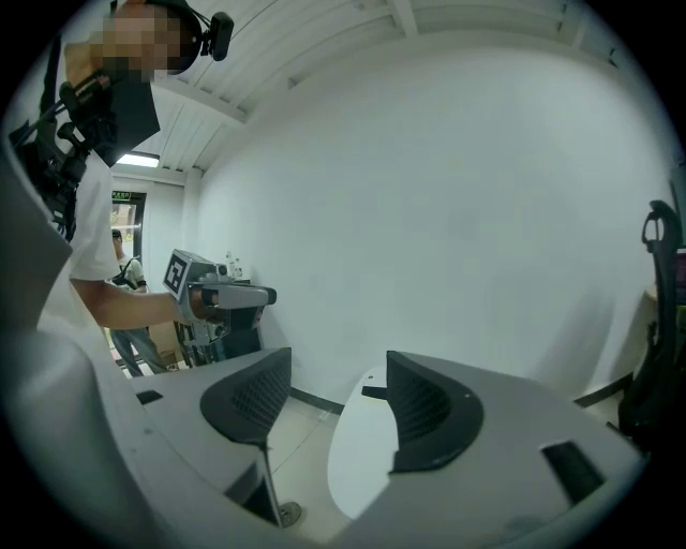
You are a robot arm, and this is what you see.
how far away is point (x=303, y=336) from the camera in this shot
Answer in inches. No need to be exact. roughly 40in
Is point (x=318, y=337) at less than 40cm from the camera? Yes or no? no
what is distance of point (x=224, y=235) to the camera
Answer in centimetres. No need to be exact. roughly 147cm
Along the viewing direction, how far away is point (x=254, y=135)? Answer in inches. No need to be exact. roughly 48in
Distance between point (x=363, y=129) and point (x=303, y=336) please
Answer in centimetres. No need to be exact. roughly 133cm
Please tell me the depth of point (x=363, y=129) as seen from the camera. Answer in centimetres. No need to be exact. roughly 74cm
